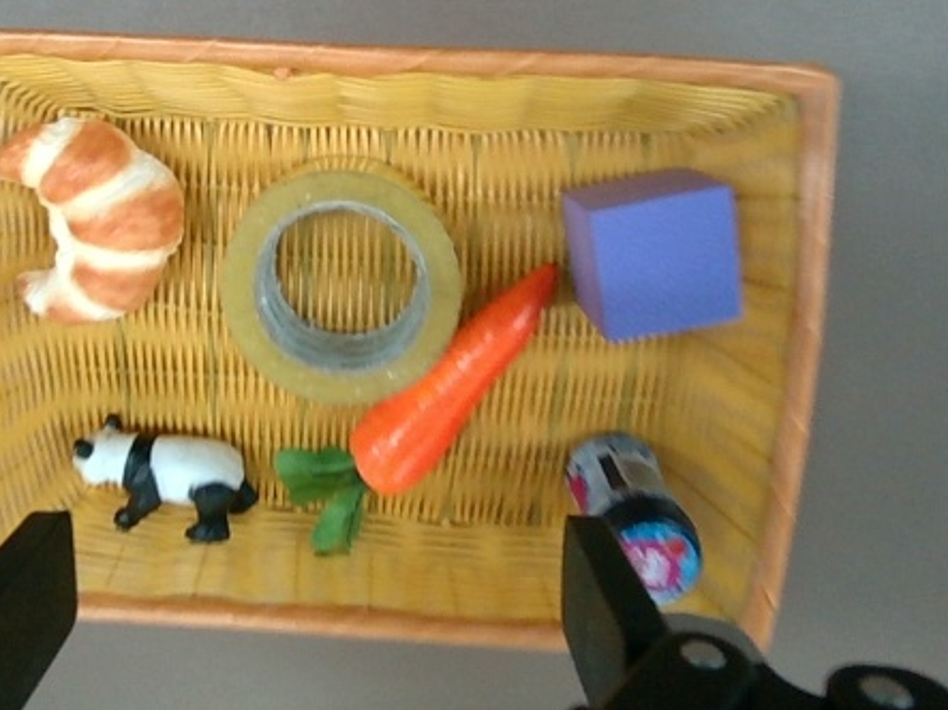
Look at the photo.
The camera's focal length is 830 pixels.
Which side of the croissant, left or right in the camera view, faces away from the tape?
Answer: left
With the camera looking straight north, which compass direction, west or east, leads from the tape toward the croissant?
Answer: west
